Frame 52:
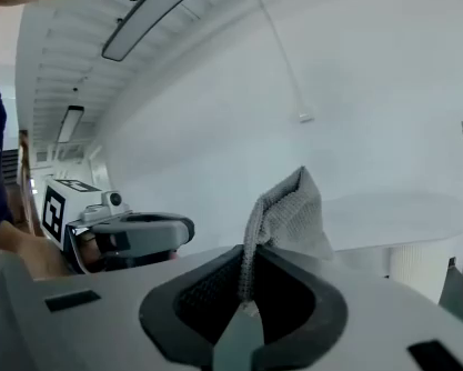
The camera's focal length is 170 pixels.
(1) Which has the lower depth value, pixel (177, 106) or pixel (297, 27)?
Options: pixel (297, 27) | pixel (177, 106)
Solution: pixel (297, 27)
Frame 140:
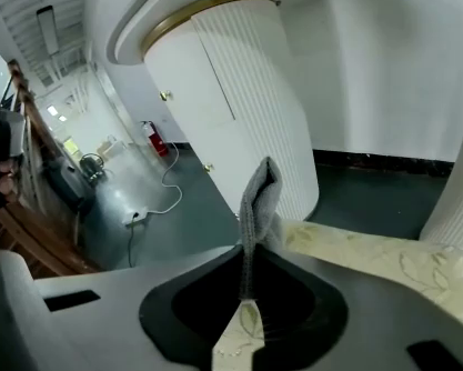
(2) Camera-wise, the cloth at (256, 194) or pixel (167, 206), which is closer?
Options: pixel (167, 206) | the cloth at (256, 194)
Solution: the cloth at (256, 194)
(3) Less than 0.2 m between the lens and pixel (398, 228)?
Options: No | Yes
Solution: No
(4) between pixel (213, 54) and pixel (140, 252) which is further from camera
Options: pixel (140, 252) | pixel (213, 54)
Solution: pixel (140, 252)
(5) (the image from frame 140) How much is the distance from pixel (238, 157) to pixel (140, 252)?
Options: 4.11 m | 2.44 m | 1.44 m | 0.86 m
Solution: 0.86 m
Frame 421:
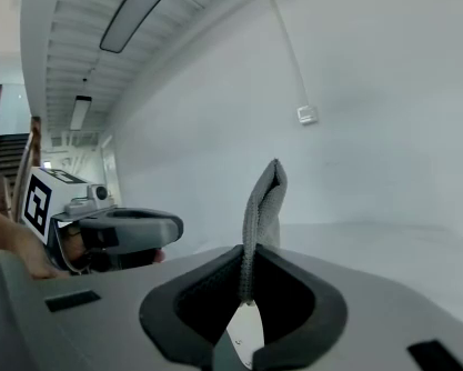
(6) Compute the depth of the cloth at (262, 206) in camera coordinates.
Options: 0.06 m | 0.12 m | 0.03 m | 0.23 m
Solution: 0.12 m
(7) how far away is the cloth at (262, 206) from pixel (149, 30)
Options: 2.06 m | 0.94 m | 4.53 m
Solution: 2.06 m
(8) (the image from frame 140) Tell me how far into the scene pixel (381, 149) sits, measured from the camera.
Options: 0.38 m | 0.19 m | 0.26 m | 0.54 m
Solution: 0.54 m
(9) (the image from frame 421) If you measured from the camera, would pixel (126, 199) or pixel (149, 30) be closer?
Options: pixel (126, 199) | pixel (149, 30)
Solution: pixel (149, 30)
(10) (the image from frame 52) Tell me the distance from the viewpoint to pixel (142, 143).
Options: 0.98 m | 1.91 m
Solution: 1.91 m
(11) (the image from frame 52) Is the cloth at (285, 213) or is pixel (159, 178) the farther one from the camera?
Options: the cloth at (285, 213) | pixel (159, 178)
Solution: pixel (159, 178)
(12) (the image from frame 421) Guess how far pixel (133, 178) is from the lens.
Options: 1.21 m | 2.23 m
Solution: 2.23 m
